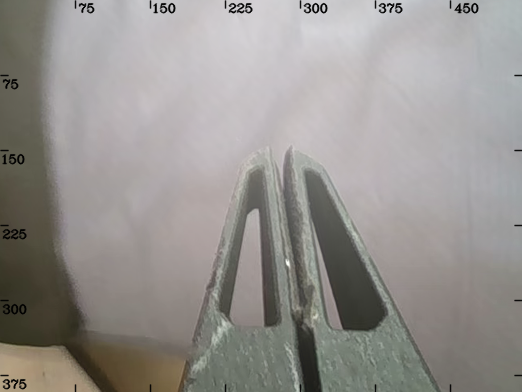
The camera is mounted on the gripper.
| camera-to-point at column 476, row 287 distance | 24.9 cm |
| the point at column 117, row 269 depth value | 27.5 cm |
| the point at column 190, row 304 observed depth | 27.0 cm |
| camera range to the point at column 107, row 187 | 28.1 cm |
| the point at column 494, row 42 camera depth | 27.9 cm |
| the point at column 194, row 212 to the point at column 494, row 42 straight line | 18.5 cm |
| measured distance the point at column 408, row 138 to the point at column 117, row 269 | 16.7 cm |
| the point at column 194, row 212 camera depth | 26.9 cm |
